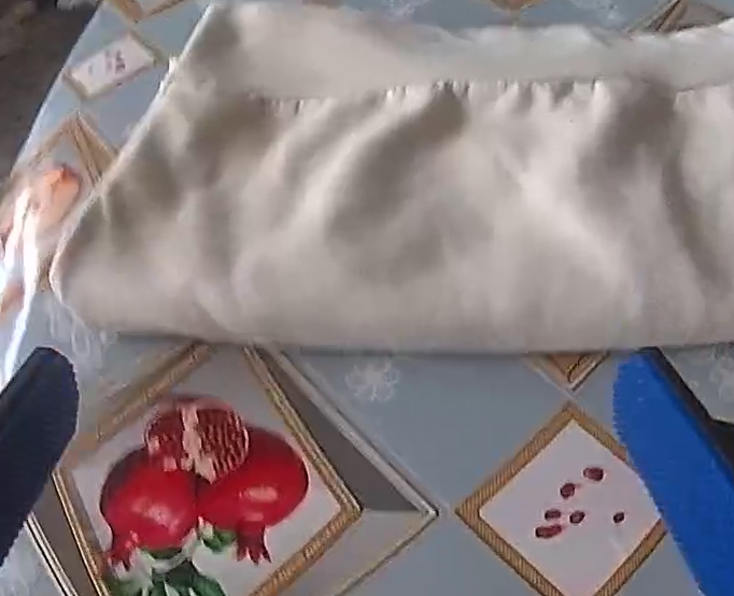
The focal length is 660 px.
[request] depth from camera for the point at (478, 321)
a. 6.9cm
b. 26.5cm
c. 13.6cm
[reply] b
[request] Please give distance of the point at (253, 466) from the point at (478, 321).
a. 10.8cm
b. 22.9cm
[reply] a
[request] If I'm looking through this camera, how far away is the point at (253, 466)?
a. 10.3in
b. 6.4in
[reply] a
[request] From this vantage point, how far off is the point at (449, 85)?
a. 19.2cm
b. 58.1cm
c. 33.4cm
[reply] c
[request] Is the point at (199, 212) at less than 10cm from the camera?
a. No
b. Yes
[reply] a
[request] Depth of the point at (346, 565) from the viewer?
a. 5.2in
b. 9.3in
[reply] b
